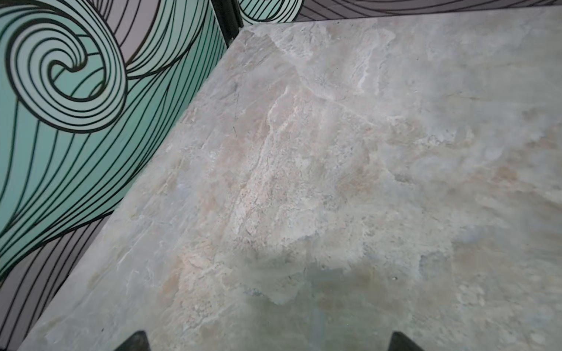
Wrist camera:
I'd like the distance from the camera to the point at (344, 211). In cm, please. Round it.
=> About 19 centimeters
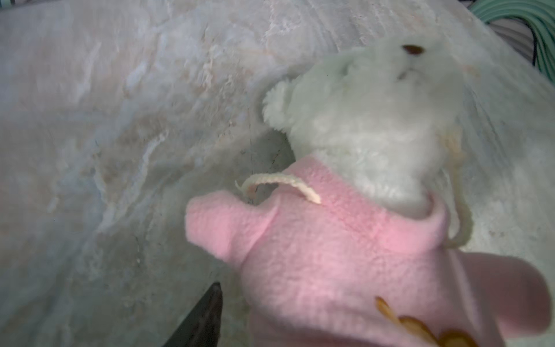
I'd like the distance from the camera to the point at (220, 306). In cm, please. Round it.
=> About 9 centimeters
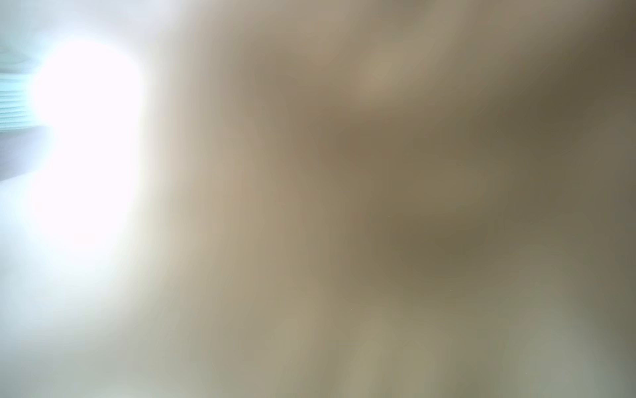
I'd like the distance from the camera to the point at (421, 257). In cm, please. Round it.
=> About 9 centimeters
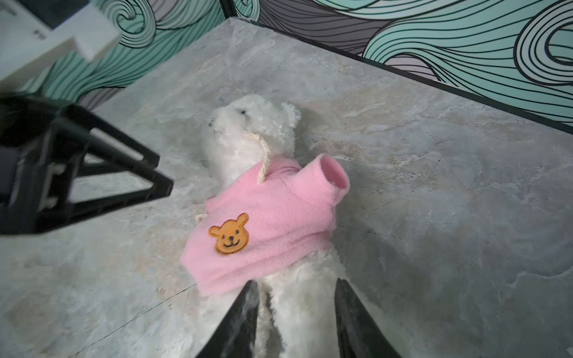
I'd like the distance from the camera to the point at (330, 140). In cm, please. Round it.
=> About 32 centimeters
